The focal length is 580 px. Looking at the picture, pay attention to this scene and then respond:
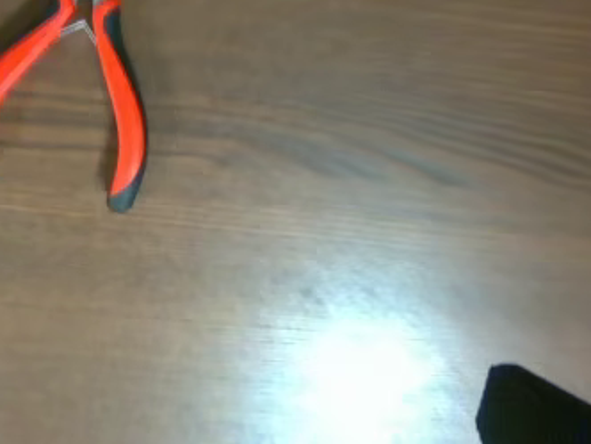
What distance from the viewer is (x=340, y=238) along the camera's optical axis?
257mm

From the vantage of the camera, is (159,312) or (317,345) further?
(317,345)

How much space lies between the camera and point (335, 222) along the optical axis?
253mm

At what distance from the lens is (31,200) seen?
224 millimetres

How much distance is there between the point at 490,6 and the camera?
231mm

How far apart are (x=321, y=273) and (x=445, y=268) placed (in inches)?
2.19

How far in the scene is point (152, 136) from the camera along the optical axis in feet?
0.736

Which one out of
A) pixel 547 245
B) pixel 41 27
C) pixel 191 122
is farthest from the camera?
pixel 547 245

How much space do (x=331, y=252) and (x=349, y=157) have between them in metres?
0.043

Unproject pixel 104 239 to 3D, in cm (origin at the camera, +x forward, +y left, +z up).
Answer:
(23.6, 8.1, -0.8)

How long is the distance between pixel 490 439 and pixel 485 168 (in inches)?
6.79

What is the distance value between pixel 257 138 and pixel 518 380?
6.24 inches

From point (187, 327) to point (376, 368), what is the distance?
3.59 inches

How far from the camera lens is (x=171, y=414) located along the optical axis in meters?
0.275

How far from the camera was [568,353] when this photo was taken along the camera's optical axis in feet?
0.989

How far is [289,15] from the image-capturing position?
21.8 centimetres

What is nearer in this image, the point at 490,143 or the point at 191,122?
the point at 191,122

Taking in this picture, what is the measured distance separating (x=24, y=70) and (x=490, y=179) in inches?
7.63

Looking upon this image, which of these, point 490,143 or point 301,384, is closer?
point 490,143

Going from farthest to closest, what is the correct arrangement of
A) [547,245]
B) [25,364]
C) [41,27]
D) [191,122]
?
[547,245], [25,364], [191,122], [41,27]

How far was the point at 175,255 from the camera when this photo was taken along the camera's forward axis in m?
0.245

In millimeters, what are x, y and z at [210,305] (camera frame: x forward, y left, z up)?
(257, 38, -37)

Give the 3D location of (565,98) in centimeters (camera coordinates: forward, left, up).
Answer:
(25.2, -10.8, 5.0)
